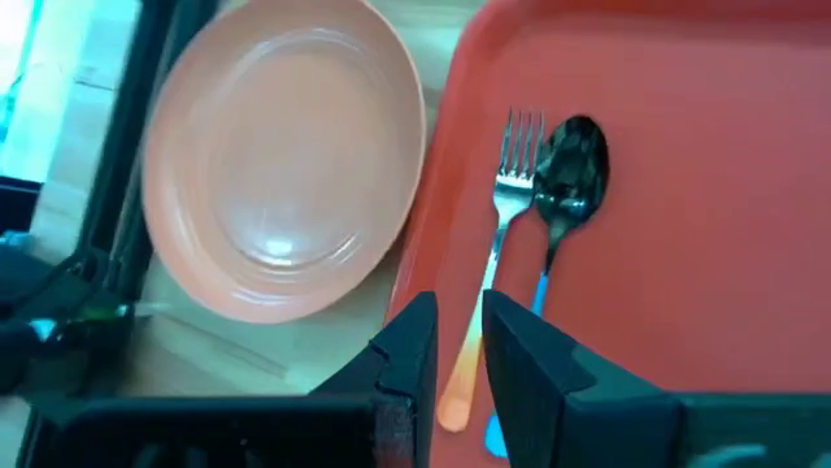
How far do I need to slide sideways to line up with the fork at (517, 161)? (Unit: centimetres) 4.9cm right
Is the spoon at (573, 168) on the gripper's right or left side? right
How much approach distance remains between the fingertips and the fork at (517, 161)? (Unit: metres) 0.171m
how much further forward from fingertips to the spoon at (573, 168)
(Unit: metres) 0.139m
